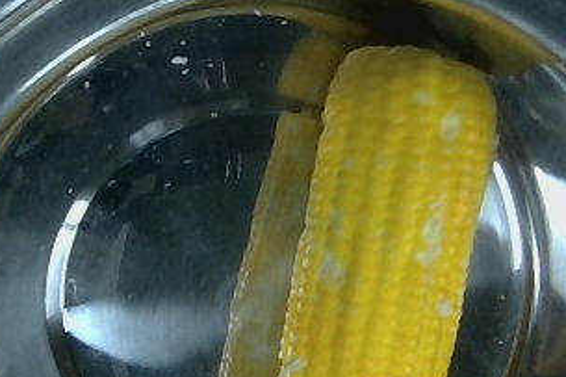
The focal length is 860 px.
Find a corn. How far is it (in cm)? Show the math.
Position in the image: (405, 153)
Edge pixels: (291, 280), (458, 313)
Apparent size = √((458 - 291)² + (313 - 280)²) = 170 px
Actual size ≈ 5.0 cm
Depth = focal length · actual size / apparent size = 860 · 5.0 / 170 = 25.3 cm
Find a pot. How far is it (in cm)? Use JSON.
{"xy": [38, 231], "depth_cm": 28.2}
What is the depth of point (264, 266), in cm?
28.9
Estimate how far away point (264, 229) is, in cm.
29.1
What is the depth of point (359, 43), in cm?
27.7
